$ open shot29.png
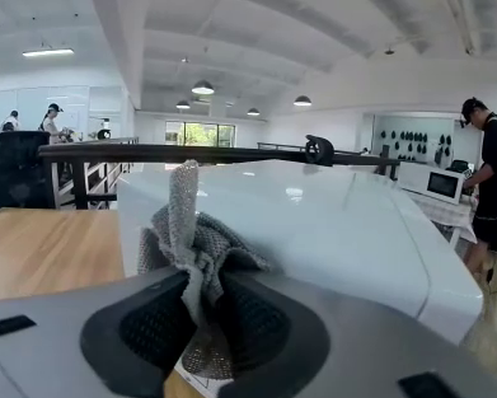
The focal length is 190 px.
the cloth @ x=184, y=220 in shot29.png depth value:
0.3 feet.
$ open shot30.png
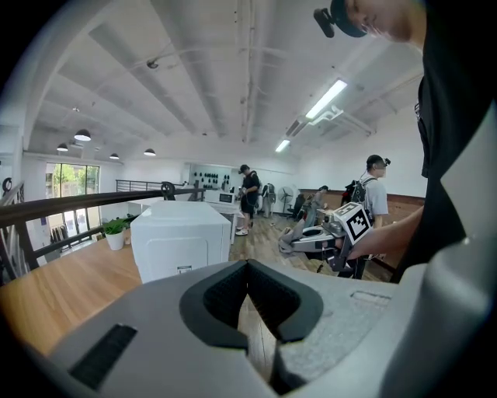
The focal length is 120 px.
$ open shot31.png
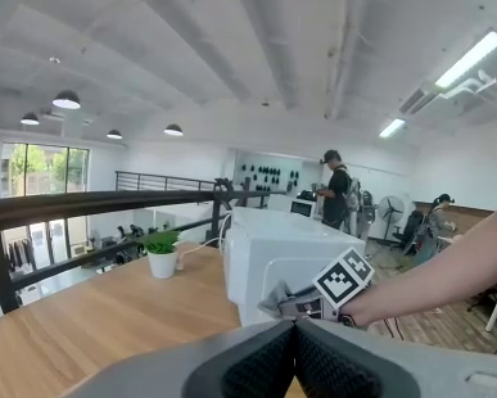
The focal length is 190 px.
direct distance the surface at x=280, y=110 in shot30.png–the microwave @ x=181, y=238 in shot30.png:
12.5 feet.
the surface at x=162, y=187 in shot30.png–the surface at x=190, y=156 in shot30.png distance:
15.3 feet.
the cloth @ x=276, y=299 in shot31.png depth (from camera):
1.2 feet.
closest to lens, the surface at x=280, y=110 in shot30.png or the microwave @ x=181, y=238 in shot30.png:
The microwave @ x=181, y=238 in shot30.png.
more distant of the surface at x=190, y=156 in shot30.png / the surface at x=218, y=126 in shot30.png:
The surface at x=190, y=156 in shot30.png.
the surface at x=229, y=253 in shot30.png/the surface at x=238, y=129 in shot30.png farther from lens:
The surface at x=238, y=129 in shot30.png.
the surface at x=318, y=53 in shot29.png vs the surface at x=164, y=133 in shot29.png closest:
The surface at x=318, y=53 in shot29.png.
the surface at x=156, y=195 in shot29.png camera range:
0.5 feet.
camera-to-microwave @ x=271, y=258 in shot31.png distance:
1.3 feet.
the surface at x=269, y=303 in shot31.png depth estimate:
1.2 feet.
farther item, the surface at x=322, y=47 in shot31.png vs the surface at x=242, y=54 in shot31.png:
The surface at x=242, y=54 in shot31.png.
